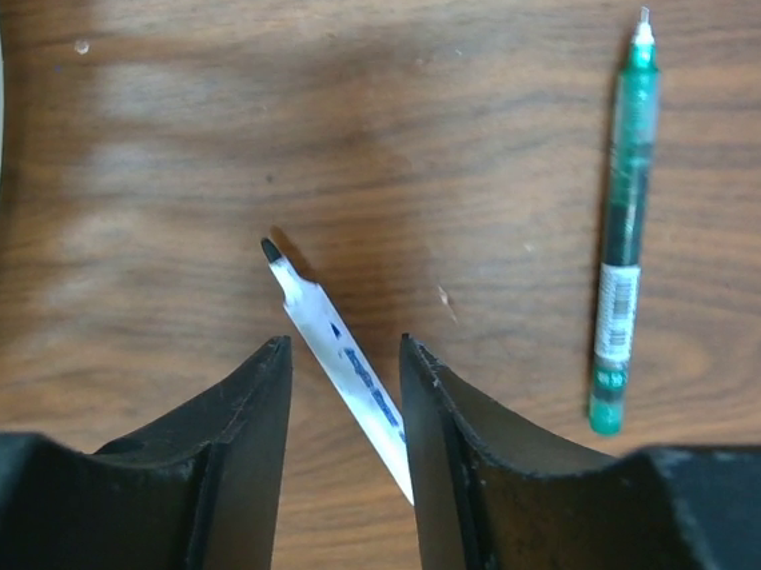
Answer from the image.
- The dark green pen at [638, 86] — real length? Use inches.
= 4.9
